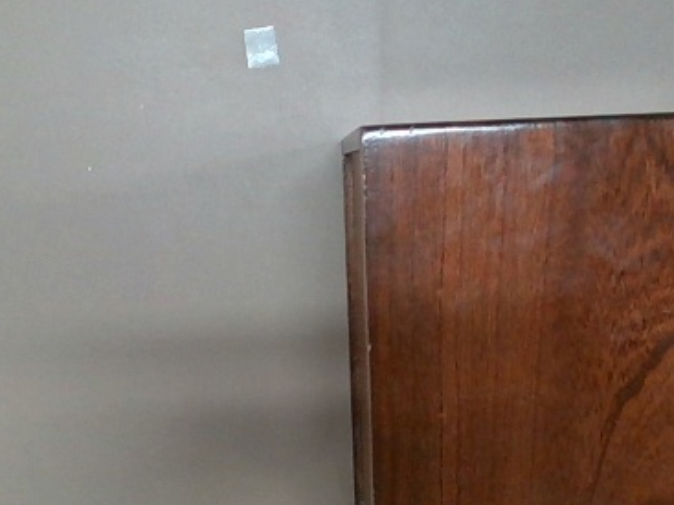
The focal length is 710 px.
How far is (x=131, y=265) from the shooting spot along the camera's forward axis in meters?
0.56

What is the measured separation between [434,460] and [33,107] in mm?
402

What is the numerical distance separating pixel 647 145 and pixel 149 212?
36.1 centimetres

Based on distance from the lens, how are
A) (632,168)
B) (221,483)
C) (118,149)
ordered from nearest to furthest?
1. (632,168)
2. (118,149)
3. (221,483)

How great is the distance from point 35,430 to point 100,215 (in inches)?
7.47

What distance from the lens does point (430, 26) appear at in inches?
21.88

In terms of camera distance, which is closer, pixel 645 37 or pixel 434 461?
pixel 434 461

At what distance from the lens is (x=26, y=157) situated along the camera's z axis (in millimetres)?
548

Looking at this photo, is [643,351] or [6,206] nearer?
[643,351]

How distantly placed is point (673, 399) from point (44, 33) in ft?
1.63

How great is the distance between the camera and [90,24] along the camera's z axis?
540mm

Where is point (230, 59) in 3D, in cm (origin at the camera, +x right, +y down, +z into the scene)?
(-8.4, -15.0, 54.9)

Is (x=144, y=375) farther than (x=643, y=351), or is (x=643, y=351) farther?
(x=144, y=375)

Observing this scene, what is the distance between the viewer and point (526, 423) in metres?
0.38

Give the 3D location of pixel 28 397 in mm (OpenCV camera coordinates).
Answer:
(-257, 121, 571)

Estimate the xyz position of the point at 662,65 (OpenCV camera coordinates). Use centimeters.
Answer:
(25.0, -14.5, 57.0)

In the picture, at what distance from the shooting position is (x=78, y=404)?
57.4 centimetres

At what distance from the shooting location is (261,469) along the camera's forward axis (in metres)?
0.59

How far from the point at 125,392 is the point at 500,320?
0.34 meters

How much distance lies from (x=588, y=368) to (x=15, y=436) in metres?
0.46

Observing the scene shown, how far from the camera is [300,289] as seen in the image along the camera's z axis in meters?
0.57

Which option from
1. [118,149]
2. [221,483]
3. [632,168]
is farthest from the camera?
[221,483]

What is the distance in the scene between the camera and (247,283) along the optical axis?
57.0 cm
